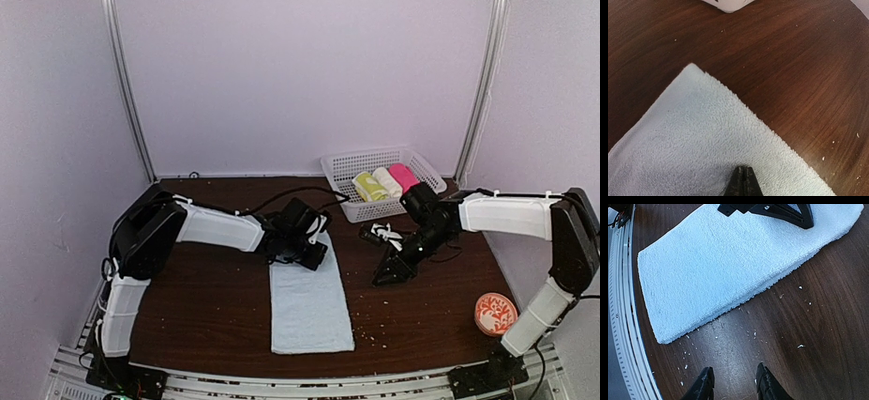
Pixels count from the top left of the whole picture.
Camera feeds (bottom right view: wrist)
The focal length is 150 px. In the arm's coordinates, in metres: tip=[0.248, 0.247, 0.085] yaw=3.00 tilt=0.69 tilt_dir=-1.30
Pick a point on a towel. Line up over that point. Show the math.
Towel: at (736, 257)
Spot straight below the gripper: (755, 354)
Error right in the picture: about -0.018 m
Error up in the picture: about 0.117 m
Picture right, in the arm's axes = (cos(yaw), sin(yaw)) = (cos(3.00), sin(3.00)) = (-0.990, 0.141)
Picture up, in the arm's axes = (-sin(yaw), cos(yaw)) = (-0.141, -0.990)
Move = error right * picture right + error up * picture up = -0.018 * (-0.990, 0.141) + 0.117 * (-0.141, -0.990) = (0.001, -0.118) m
New position = tip + move = (0.248, 0.247) + (0.001, -0.118) = (0.249, 0.129) m
Length of the move = sqrt(0.001^2 + (-0.118)^2) = 0.118 m
Already lined up (within 0.02 m)? 0.118 >= 0.02, so no
